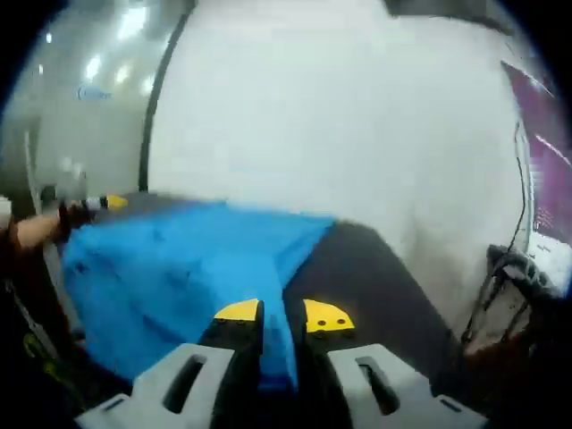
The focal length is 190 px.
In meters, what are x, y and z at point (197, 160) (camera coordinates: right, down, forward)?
(-0.430, -0.263, 0.835)

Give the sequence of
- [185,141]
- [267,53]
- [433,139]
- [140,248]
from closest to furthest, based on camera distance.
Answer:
[140,248]
[433,139]
[267,53]
[185,141]

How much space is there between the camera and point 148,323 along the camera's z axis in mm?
110

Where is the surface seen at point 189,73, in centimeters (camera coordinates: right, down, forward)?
(-54.7, -81.1, 76.6)

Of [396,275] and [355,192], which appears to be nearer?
[396,275]

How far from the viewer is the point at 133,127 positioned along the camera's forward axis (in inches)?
31.12

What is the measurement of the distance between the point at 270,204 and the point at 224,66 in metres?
0.751

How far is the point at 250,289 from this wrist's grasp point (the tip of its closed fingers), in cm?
8.0

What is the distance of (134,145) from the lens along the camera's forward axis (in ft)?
2.765

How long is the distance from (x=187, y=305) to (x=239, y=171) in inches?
27.43

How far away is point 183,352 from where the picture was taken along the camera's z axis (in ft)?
0.163

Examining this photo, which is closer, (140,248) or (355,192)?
(140,248)

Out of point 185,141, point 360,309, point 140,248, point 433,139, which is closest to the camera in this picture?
point 360,309

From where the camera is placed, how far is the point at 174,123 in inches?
33.17

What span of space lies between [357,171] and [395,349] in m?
0.635

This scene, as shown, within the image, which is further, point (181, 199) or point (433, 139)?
point (181, 199)

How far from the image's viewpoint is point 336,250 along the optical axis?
1.188 ft

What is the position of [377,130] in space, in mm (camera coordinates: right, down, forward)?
(349, -312, 602)

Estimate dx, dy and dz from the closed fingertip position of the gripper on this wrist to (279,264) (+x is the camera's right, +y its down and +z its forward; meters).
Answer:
(-0.019, 0.018, 0.144)

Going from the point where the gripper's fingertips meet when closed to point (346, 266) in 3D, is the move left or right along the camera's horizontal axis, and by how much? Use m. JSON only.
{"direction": "right", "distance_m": 0.090}

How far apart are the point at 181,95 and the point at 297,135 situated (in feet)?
2.431

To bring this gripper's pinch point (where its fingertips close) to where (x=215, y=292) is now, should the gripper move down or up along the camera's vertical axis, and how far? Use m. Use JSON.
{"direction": "down", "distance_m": 0.026}

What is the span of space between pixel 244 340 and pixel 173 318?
0.107 metres

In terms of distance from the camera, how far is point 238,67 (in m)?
0.693

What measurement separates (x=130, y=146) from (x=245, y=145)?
2.581 ft

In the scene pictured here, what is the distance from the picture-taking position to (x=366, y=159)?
25.04 inches

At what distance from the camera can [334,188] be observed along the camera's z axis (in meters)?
0.689
